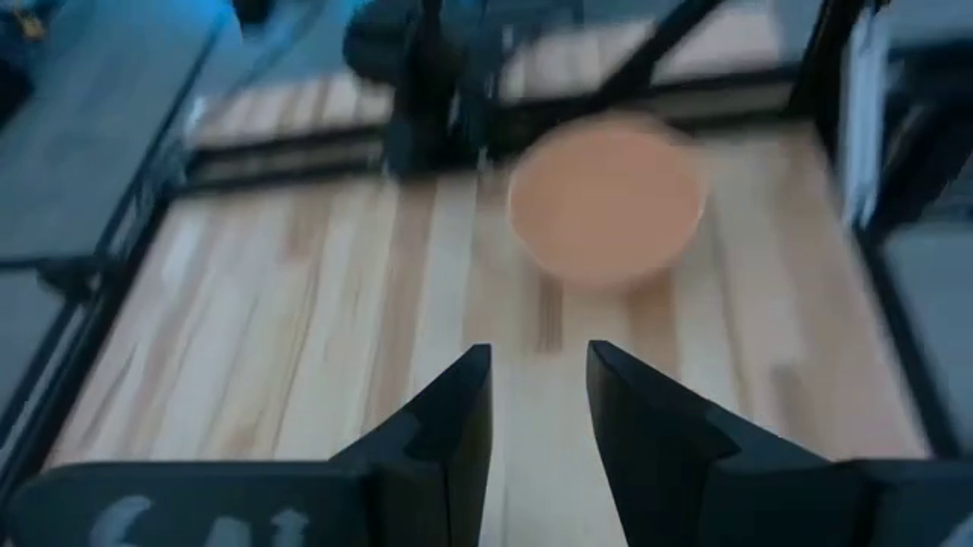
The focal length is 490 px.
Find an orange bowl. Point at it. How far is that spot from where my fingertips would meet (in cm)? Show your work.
Where the fingertips would meet: at (536, 364), depth ≈ 11.0 cm
Orange bowl: at (605, 202), depth ≈ 41.0 cm
Ahead = object depth - fingertip depth = 41.0 - 11.0 = 30.0 cm
Right of the fingertips ≈ 8.5 cm
Down from the fingertips ≈ -8.2 cm
Straight-line distance = √(ahead² + right² + down²) = √(30.0² + 8.5² + (-8.2)²) = 32.2 cm
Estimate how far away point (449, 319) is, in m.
0.437
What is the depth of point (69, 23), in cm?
303.1
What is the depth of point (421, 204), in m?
0.513
